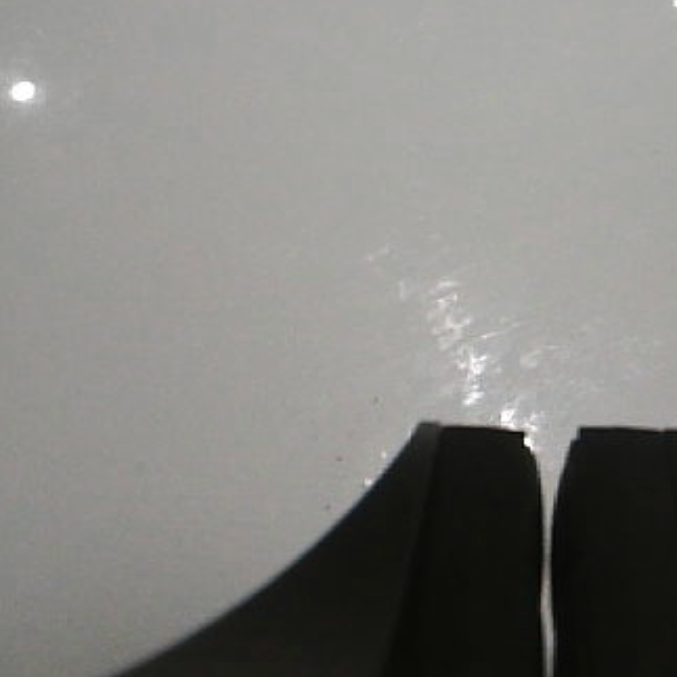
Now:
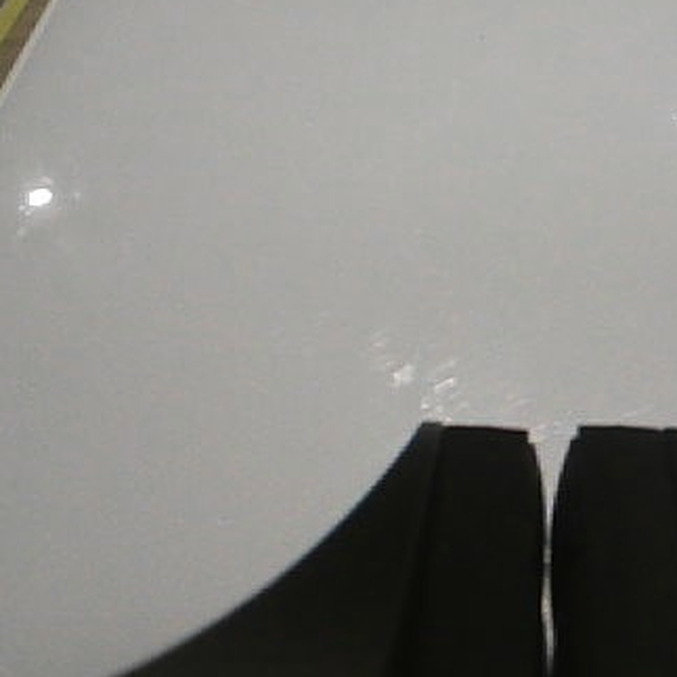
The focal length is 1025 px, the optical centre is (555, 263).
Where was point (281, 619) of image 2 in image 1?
on the gripper
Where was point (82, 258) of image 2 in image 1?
[45, 169]
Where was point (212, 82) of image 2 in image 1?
out of view
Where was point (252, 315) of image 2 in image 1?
[228, 231]
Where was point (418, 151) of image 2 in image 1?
[402, 51]
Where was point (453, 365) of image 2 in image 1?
[444, 286]
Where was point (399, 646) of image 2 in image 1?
on the gripper
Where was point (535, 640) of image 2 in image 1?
on the gripper
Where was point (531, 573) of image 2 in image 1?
on the gripper
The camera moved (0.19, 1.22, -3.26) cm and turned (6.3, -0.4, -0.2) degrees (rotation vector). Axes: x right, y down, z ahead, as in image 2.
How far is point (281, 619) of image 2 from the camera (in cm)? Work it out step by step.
Same point in image 1: it moves with the camera, so can't triangulate
Estimated depth ≈ 7.6 cm
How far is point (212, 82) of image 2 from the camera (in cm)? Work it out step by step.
Same point in image 1: out of view, so can't triangulate
Estimated depth ≈ 68.0 cm
